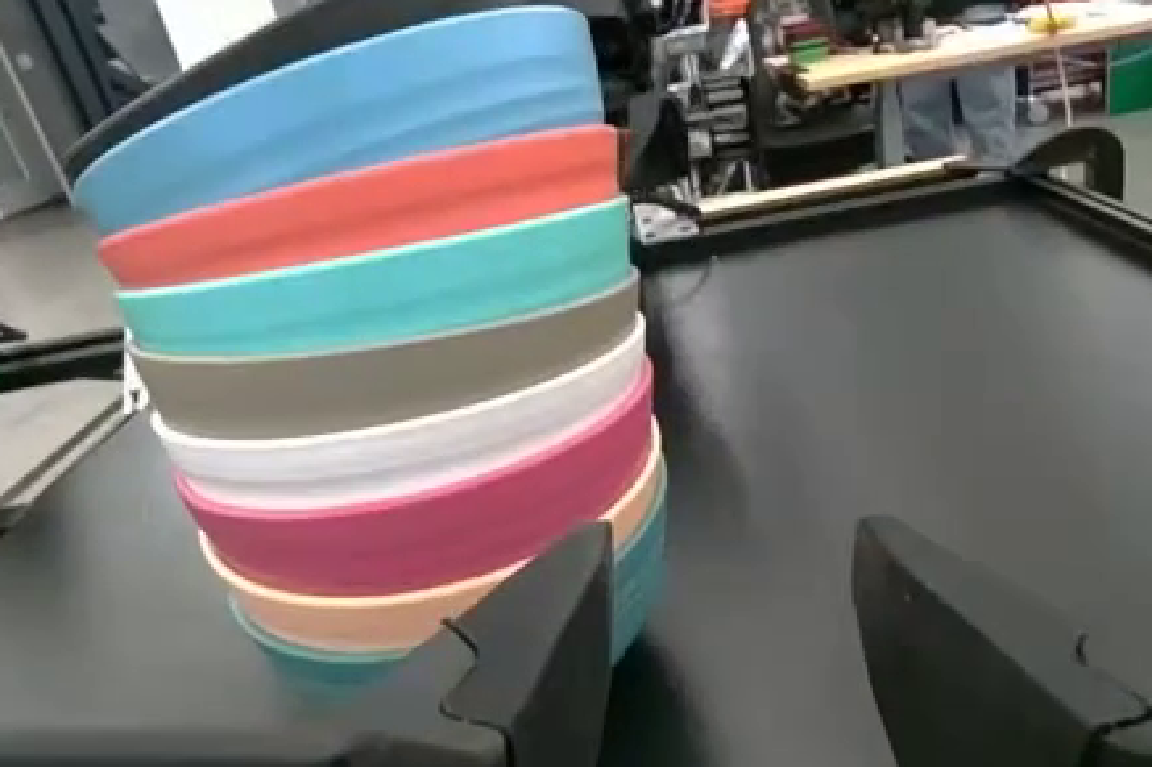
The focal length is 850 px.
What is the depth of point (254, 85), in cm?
17.3
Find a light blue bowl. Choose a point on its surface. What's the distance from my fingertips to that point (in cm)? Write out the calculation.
Where the fingertips would meet: at (734, 551), depth ≈ 10.9 cm
Light blue bowl: at (473, 77), depth ≈ 18.5 cm
Ahead = object depth - fingertip depth = 18.5 - 10.9 = 7.6 cm
Right of the fingertips ≈ -5.0 cm
Down from the fingertips ≈ -9.1 cm
Total distance = √(ahead² + right² + down²) = √(7.6² + (-5.0)² + (-9.1)²) = 12.9 cm
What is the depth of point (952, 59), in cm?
209.5
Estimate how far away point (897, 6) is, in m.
2.35
